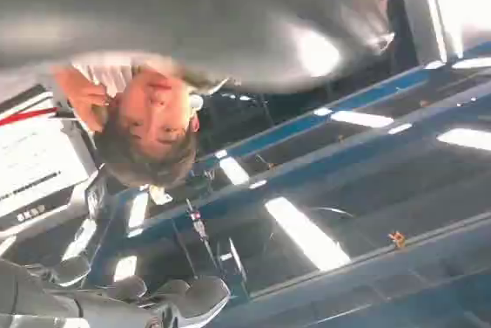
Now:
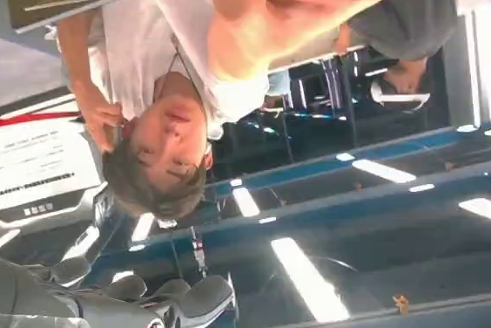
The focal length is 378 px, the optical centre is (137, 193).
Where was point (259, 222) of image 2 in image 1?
[250, 188]
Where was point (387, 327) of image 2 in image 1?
[387, 263]
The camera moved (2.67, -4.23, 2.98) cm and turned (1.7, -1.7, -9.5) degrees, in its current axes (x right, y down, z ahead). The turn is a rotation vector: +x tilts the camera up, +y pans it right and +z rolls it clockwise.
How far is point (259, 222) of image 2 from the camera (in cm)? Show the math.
In image 1: (250, 188)
Lens distortion: small
Corrected for the turn = (250, 188) rotated by (-1.7, 1.7, 9.5) degrees = (261, 219)
Disparity in y = 219 - 222 = -3 px, too small to triangulate
Depth by eye ≈ 477.2 cm
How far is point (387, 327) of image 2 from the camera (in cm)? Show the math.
In image 1: (387, 263)
Lens distortion: small
Corrected for the turn = (387, 263) rotated by (-1.7, 1.7, 9.5) degrees = (389, 319)
Disparity in y = 319 - 327 = -8 px, too small to triangulate
Depth by eye ≈ 243.5 cm
